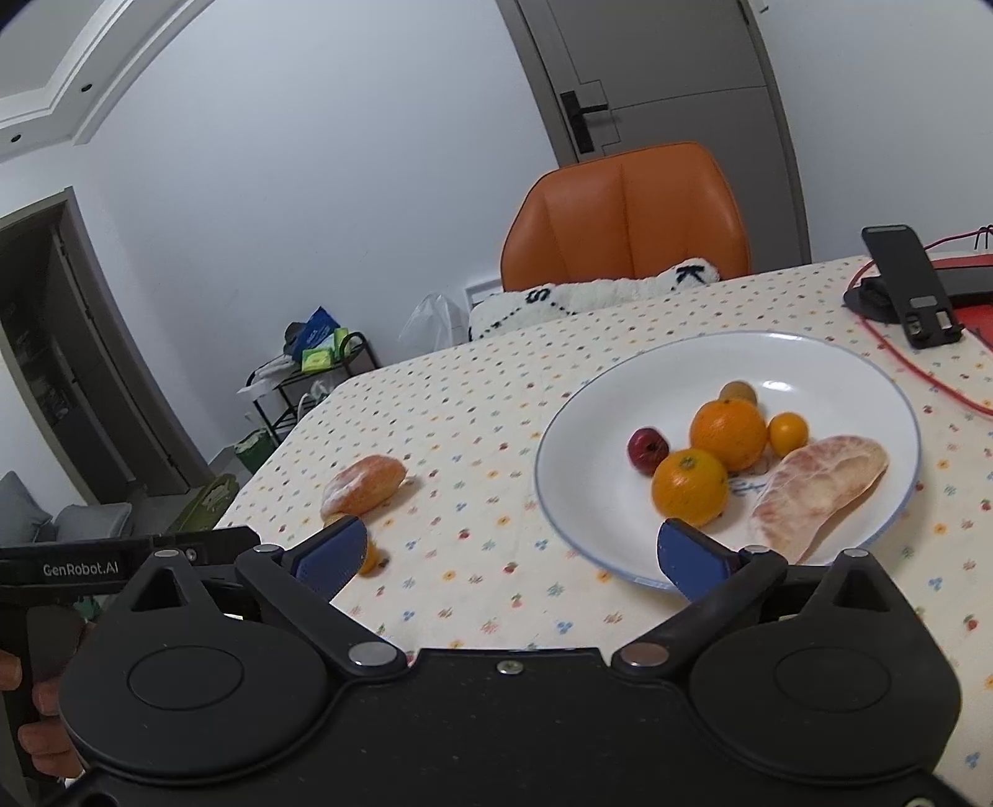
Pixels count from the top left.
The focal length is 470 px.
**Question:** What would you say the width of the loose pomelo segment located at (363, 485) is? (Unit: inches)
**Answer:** 1.4in

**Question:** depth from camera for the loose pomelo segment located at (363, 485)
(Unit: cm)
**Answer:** 31.5cm

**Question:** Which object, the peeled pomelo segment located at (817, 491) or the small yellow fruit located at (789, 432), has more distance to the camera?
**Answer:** the small yellow fruit

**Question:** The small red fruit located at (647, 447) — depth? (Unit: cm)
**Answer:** 25.0cm

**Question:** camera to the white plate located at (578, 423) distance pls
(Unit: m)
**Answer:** 0.284m

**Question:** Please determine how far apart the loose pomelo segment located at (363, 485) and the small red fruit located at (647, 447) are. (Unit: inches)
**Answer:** 7.6in

